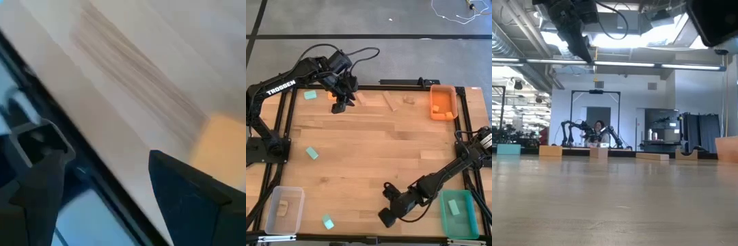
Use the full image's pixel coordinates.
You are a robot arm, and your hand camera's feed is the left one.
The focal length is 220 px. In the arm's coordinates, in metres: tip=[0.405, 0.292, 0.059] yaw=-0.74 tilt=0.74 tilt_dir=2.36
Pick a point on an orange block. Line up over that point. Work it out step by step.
Orange block: pixel (227, 148)
Going straight down, the gripper lands at: (169, 128)
Gap right in the picture ≈ 0.037 m
Gap up in the picture ≈ -0.003 m
Picture right, in the arm's axes = (cos(yaw), sin(yaw)) = (cos(-0.74), sin(-0.74)) = (0.738, -0.674)
Picture up, in the arm's axes = (-sin(yaw), cos(yaw)) = (0.674, 0.738)
Move = gap right × picture right + gap up × picture up = 0.037 × (0.738, -0.674) + (-0.003) × (0.674, 0.738) = (0.025, -0.027) m
Goal = tip + move = (0.405, 0.292) + (0.025, -0.027) = (0.430, 0.265) m
Length of the move = √(0.025² + (-0.027)²) = 0.037 m
Already lined up (within 0.02 m)? 0.037 ≥ 0.02, so no
